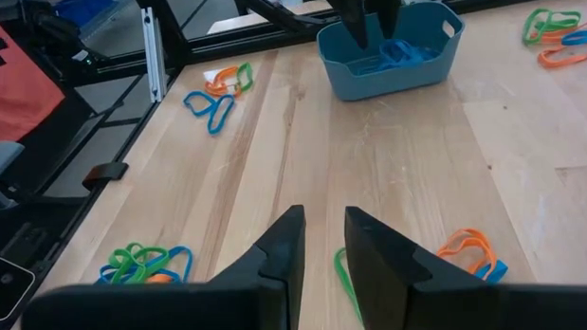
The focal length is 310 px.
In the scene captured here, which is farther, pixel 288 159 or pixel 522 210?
pixel 288 159

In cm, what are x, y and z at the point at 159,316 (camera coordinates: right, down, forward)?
(-1.5, 1.7, 3.5)

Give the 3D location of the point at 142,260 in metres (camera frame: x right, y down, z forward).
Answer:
(-0.136, 0.086, 0.277)

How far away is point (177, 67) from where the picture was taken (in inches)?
21.99

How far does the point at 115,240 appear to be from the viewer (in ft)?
1.024

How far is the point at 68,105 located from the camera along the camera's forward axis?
2.143m

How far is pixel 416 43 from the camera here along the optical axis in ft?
1.309

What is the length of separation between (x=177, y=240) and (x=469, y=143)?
11.38 inches

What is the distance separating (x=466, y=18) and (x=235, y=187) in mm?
407

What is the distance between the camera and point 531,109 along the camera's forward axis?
293 millimetres

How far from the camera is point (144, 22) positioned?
495 millimetres

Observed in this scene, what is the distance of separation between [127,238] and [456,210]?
30.7 cm

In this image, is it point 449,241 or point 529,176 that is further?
point 529,176

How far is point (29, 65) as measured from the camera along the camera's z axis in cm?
191.8

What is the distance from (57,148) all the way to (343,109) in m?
2.293

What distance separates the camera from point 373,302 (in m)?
0.078

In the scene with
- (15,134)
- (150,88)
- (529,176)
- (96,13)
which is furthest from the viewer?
(96,13)

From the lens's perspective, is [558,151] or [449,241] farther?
[558,151]

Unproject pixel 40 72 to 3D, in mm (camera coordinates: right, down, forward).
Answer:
(-1627, -594, 1973)

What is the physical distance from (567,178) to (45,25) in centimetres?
75.6

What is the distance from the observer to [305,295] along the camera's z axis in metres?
0.227

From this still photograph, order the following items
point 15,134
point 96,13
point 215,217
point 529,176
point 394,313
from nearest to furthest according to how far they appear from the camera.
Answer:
point 394,313, point 529,176, point 215,217, point 15,134, point 96,13

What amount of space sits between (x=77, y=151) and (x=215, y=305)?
2.479m
